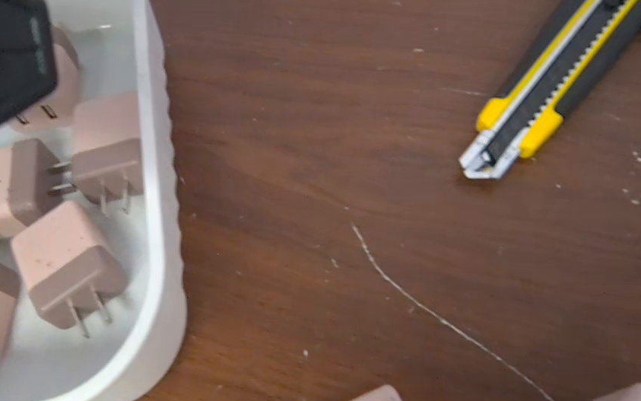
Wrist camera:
depth to the white tray @ (158, 279) (cm) ... 18.6
larger camera distance pixel (93, 11) or pixel (428, 249) ... pixel (93, 11)
pixel (616, 33) / the white tray @ (158, 279) distance (cm) ... 24.9
pixel (616, 33) camera distance (cm) ... 29.9
nearer of pixel (393, 30) and pixel (519, 300) ... pixel (519, 300)
pixel (73, 17) camera distance (cm) ... 30.8
d(pixel (428, 249), pixel (73, 17)) (cm) ... 24.1
pixel (396, 174) distance from lens (cm) ... 28.7
